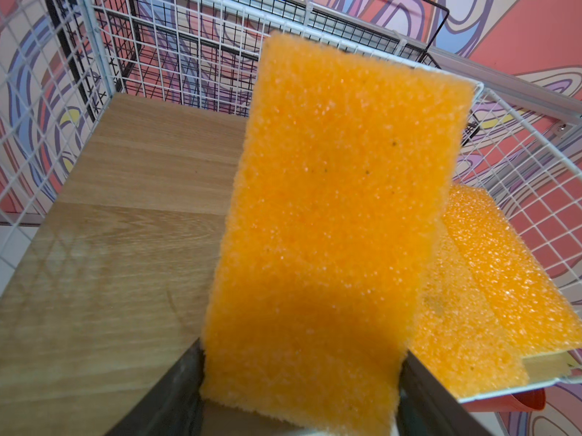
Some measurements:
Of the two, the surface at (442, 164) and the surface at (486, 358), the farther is the surface at (486, 358).
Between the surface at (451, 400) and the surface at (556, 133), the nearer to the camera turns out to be the surface at (451, 400).
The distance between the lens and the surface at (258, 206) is 7 cm.
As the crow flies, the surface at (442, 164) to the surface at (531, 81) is 56 cm.
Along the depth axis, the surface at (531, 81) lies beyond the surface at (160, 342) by 32 cm.
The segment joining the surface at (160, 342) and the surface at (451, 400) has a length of 10 cm.
